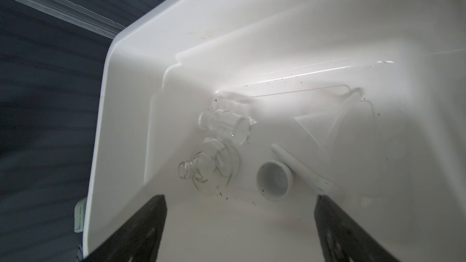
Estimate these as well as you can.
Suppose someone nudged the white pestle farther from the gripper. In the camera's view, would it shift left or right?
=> Right.
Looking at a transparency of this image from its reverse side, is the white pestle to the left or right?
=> Left.
